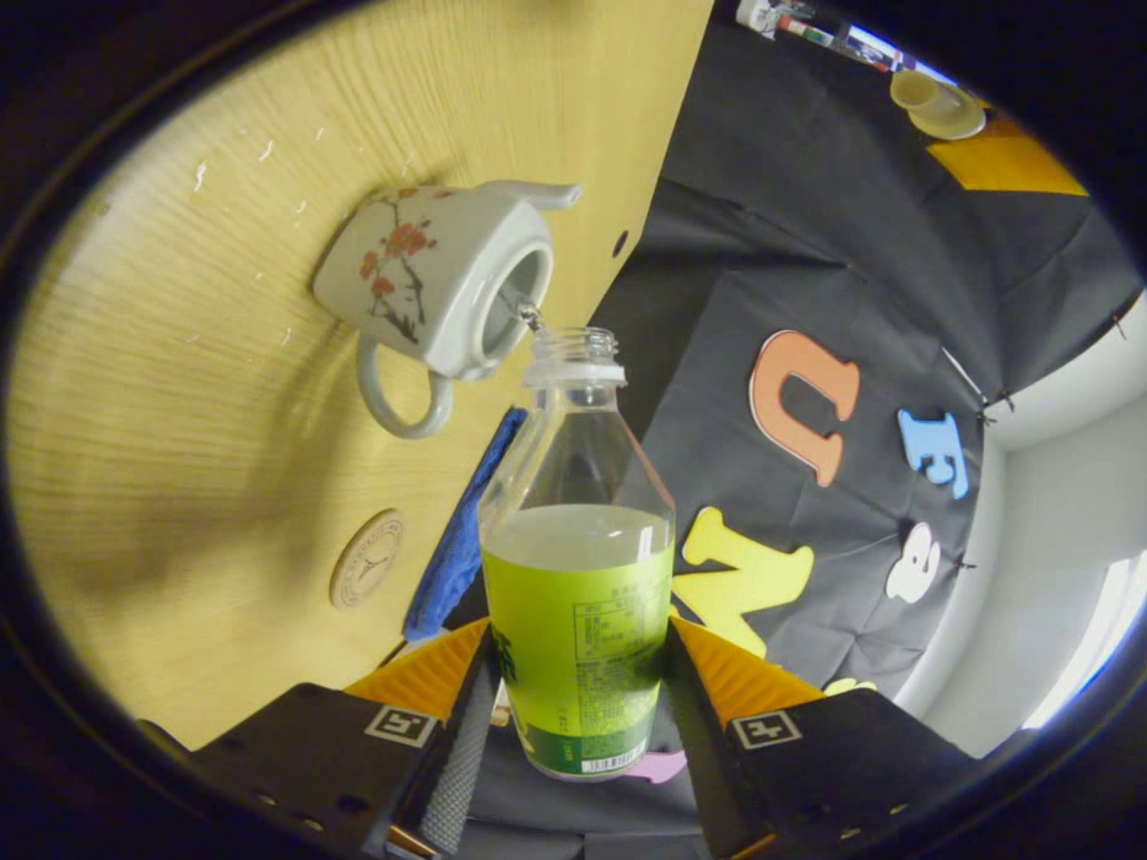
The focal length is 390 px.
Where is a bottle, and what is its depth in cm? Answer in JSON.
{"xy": [577, 504], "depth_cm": 10.0}
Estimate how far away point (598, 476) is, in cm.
10.4
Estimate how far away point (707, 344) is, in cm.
73.0
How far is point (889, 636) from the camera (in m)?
0.749
